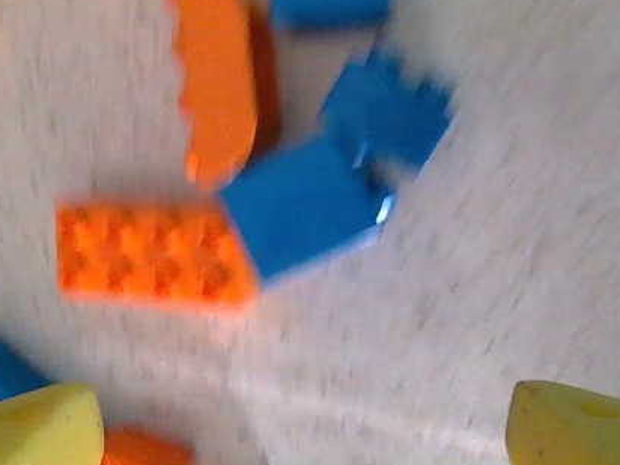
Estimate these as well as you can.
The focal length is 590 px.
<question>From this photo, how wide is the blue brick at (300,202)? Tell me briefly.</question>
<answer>The real width of the blue brick at (300,202) is roughly 0.041 m.</answer>
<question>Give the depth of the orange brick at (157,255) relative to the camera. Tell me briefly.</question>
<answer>Measured from the camera, the orange brick at (157,255) is 0.185 m away.</answer>
